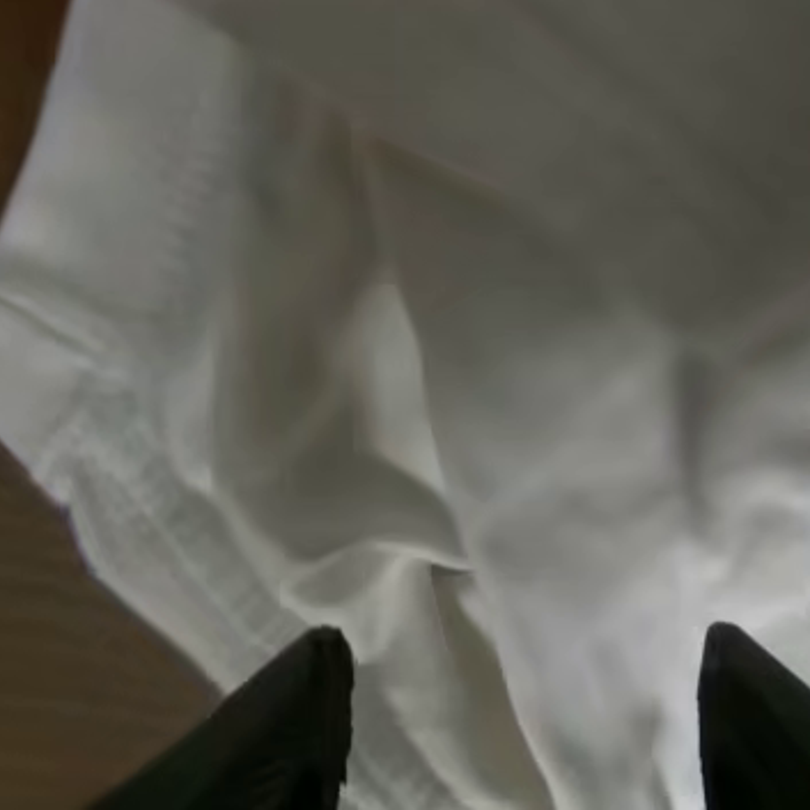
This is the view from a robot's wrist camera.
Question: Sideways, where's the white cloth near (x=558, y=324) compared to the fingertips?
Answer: 0.008 m to the right

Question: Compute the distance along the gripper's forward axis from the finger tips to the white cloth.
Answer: 0.036 m

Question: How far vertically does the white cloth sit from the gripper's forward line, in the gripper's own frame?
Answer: 0.032 m up

